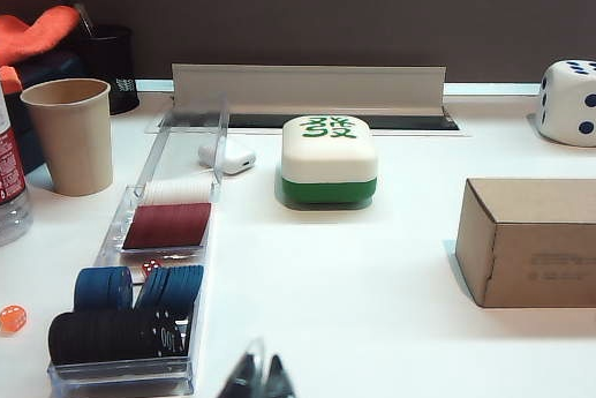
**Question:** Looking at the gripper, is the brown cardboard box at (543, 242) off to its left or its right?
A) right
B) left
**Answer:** A

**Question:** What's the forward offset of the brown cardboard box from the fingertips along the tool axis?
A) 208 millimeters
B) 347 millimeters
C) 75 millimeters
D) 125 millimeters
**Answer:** A

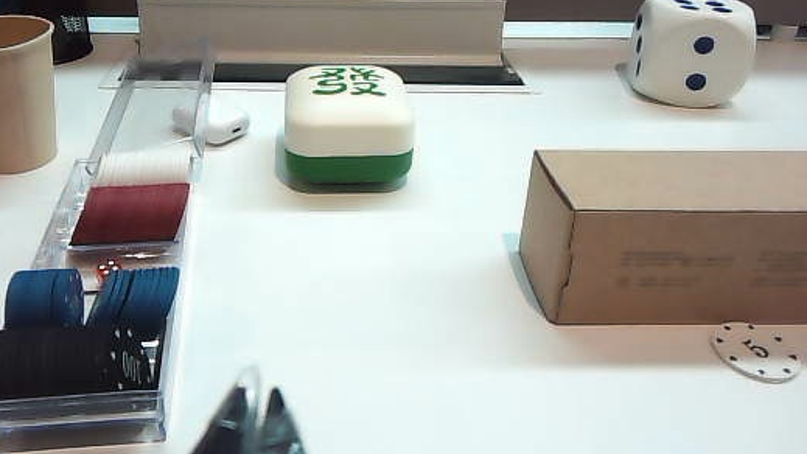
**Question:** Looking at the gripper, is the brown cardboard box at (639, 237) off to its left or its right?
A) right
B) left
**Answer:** A

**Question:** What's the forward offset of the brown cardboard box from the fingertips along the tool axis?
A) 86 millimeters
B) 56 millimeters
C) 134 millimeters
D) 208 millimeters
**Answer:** D

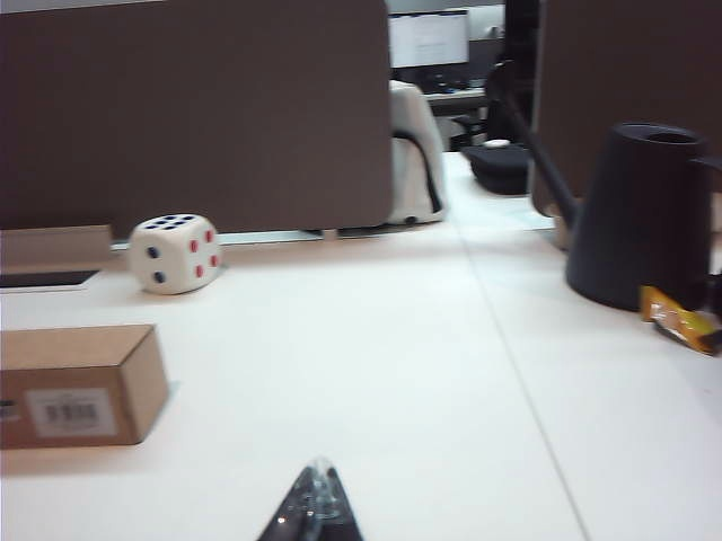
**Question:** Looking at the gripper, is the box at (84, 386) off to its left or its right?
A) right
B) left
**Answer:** B

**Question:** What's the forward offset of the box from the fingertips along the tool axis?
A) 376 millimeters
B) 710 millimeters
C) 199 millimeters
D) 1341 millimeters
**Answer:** C

